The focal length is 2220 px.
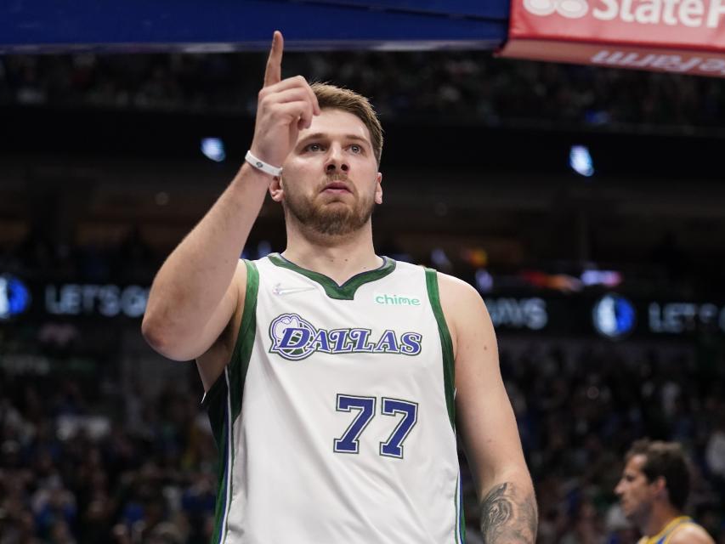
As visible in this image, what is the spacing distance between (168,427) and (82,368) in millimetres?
5852

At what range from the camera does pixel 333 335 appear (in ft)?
18.2

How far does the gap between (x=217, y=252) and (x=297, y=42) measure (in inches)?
119

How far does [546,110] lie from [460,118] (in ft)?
5.59

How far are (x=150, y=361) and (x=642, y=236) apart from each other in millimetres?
20094

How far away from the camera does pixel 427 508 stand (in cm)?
531

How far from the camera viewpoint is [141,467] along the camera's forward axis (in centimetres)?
2702

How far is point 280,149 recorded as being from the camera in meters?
5.00

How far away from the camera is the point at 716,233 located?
54.7 meters

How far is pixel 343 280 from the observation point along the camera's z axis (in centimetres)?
591

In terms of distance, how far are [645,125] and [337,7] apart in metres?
35.8

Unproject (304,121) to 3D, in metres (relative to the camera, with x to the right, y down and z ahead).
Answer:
(-0.13, -0.34, 5.05)

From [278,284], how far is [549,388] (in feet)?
97.5

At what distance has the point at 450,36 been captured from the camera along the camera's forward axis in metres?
7.99

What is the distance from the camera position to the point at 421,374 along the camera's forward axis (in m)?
5.50

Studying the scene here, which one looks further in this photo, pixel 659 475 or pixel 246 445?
pixel 659 475

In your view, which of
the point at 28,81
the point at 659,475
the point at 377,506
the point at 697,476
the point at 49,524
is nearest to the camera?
the point at 377,506

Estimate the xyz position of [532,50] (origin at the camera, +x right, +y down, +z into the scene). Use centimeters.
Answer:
(63, -82, 825)

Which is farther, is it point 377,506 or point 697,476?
point 697,476

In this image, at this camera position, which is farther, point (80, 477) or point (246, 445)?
point (80, 477)

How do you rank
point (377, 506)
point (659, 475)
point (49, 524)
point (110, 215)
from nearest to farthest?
point (377, 506)
point (659, 475)
point (49, 524)
point (110, 215)

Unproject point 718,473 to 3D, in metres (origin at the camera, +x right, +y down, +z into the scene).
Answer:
(5.01, 2.83, 31.25)

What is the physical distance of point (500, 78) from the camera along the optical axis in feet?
141
